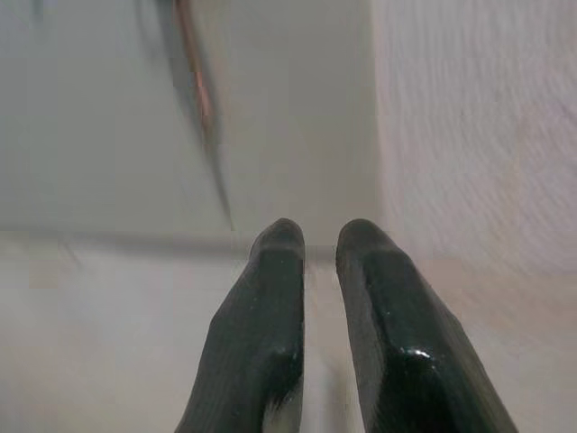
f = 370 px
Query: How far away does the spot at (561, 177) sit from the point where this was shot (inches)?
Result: I'd say 4 in.
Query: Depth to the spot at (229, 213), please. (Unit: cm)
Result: Maybe 16 cm.
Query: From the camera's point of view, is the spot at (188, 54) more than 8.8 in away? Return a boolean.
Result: False
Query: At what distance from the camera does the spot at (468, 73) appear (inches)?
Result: I'd say 4 in.
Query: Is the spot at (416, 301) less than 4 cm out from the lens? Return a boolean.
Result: False
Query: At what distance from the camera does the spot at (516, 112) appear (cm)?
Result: It's roughly 11 cm from the lens.
